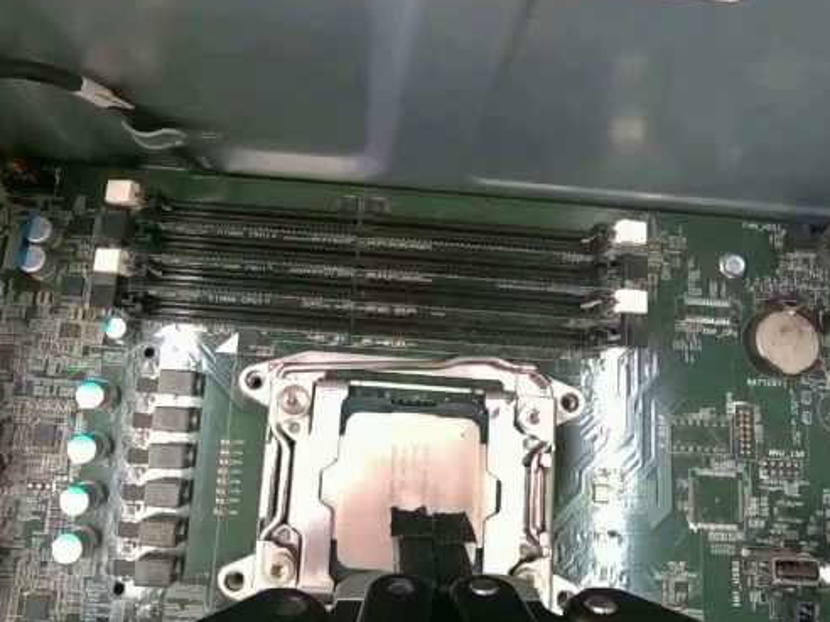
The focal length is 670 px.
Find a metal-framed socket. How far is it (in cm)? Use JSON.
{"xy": [282, 455], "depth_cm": 19.1}
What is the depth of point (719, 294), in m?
0.212
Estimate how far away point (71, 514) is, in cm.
18.2
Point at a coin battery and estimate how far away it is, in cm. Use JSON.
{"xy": [785, 337], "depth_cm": 20.4}
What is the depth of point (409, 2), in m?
0.123
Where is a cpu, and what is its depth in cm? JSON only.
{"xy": [400, 455], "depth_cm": 18.9}
